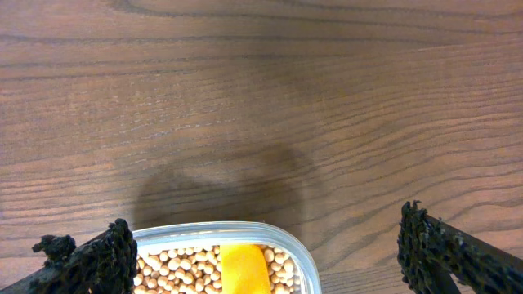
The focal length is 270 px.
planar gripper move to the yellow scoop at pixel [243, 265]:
1.0 cm left; 7.0 cm down
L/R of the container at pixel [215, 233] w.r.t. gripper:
Left
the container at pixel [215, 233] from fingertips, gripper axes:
2.7 cm left; 4.5 cm down; 5.3 cm forward
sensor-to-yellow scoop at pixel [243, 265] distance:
17.0 cm
